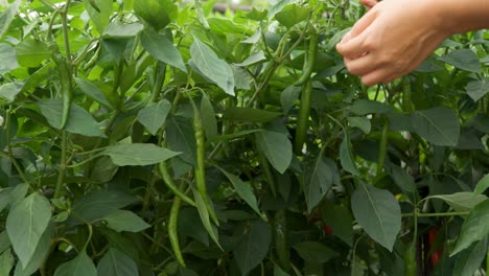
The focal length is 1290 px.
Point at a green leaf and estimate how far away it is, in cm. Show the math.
Location: (138, 154)
Endpoints: (101, 153), (179, 154)
Apparent size = sqrt((179 - 101)**2 + (154 - 153)**2) = 78 px
Physical size ~ 9.2 cm
Distance = focal length * physical size / apparent size = 1290 * 9.2 / 78 = 152.2 cm
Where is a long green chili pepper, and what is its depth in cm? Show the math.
Location: (202, 162)
Endpoints: (191, 98), (215, 224)
Apparent size = sqrt((215 - 191)**2 + (224 - 98)**2) = 128 px
Physical size ~ 15.7 cm
Distance = focal length * physical size / apparent size = 1290 * 15.7 / 128 = 158.2 cm
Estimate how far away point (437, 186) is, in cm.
191.8
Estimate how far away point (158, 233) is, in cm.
177.5
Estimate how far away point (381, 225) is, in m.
1.687
